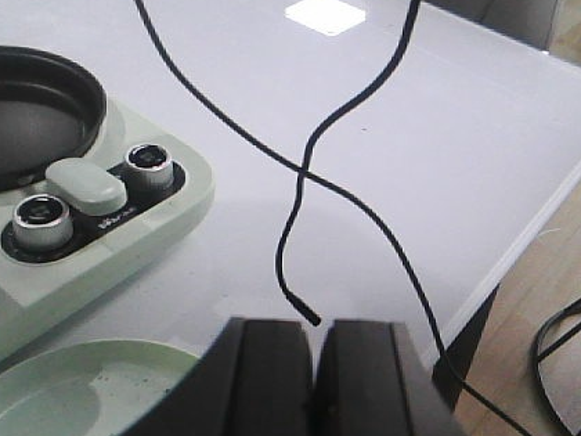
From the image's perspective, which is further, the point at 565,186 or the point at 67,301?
the point at 565,186

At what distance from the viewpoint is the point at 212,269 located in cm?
51.3

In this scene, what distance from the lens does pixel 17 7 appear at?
77.3 cm

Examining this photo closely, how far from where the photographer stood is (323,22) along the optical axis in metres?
0.83

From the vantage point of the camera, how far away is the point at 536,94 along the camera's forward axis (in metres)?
0.76

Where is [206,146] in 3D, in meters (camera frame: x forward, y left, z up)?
(0.623, 0.076, 0.066)

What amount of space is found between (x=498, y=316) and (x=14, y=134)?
4.102ft

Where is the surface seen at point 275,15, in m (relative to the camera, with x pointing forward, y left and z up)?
(0.829, 0.017, 0.246)

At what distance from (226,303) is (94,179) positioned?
0.428 ft

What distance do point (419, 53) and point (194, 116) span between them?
0.989ft

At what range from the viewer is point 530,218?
59.6 cm

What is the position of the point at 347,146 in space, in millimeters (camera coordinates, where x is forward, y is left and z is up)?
(645, -55, 69)

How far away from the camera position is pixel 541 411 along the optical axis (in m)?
1.35

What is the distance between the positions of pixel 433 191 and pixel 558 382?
99.2 cm

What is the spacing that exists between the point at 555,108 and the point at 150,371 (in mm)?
532

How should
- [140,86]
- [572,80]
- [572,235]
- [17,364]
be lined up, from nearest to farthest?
[17,364] < [140,86] < [572,80] < [572,235]

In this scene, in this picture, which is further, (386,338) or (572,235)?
(572,235)

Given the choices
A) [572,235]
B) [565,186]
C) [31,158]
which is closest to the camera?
[31,158]

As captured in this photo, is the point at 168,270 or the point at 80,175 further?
the point at 168,270

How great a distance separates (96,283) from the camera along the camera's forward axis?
1.437 feet

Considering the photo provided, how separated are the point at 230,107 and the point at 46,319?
1.051 feet

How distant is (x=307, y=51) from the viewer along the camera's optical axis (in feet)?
2.54

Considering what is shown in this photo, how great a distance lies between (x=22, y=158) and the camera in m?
0.50
